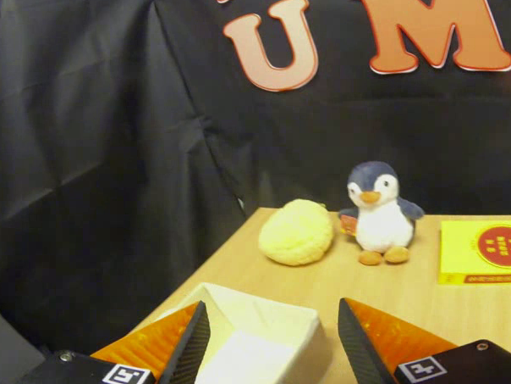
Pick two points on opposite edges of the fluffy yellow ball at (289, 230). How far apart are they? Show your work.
Actual size ~ 15.0 cm
Edge pixels: (264, 223), (332, 243)
Size in the image = sqrt((332 - 264)**2 + (243 - 223)**2) = 71 px
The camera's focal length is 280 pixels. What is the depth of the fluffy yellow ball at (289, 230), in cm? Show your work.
Depth = focal length * actual size / size in the image = 280 * 15.0 / 71 = 59.2 cm
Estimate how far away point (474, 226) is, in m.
0.463
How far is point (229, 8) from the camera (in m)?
0.705
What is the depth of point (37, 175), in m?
0.668
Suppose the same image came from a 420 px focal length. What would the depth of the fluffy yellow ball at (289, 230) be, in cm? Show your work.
Depth = focal length * actual size / size in the image = 420 * 15.0 / 71 = 88.7 cm
